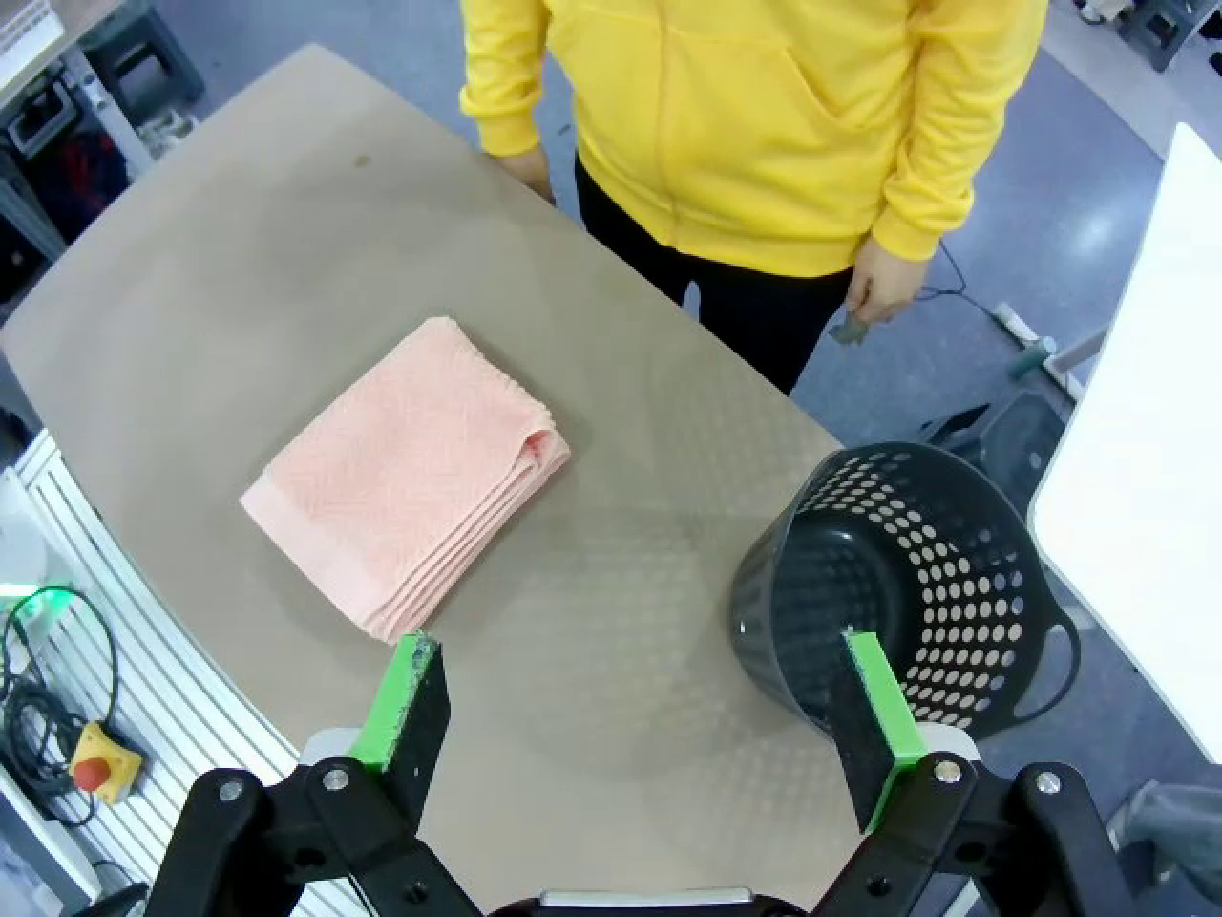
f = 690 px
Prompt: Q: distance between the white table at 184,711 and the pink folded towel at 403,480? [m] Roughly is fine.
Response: Approximately 0.46 m

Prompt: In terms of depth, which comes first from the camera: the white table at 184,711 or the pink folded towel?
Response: The pink folded towel

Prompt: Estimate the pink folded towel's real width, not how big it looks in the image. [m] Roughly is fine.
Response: Approximately 0.25 m

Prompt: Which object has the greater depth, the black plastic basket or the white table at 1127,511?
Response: The white table

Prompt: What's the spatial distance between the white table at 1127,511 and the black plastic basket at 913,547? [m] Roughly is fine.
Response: Approximately 0.40 m

